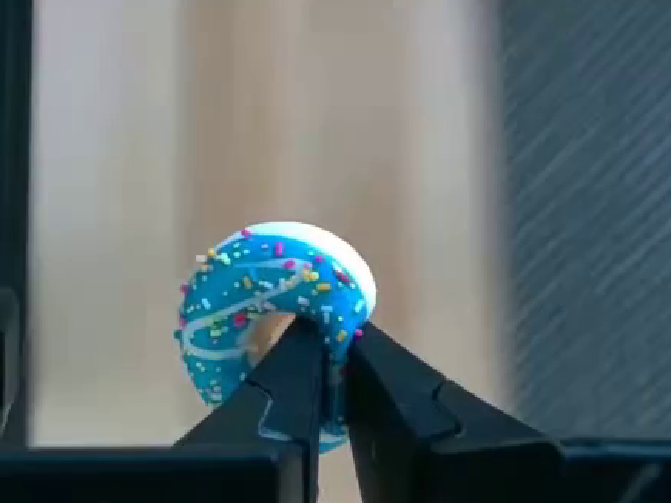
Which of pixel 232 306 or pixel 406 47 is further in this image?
pixel 406 47

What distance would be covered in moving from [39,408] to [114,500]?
0.18 meters

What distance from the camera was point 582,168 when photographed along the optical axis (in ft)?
0.48

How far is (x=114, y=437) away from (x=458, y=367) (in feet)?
0.40

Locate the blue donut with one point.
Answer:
[275,326]

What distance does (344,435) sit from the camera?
0.10 m

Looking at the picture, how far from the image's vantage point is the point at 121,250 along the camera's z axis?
6.91 inches

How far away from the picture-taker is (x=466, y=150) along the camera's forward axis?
153 mm

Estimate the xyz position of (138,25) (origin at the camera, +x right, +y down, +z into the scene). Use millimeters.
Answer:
(-73, -83, 180)

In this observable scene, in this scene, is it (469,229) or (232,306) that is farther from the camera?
(469,229)

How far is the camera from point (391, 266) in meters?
0.15

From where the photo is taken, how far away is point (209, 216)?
16.9cm

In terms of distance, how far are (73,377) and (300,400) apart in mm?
144

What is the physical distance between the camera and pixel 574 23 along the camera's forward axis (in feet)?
0.49

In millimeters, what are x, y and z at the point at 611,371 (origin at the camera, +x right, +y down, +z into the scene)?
(74, 32, 141)

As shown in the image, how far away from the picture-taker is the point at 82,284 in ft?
0.58

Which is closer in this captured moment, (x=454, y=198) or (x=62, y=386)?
(x=454, y=198)

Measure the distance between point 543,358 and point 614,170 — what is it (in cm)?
5.5
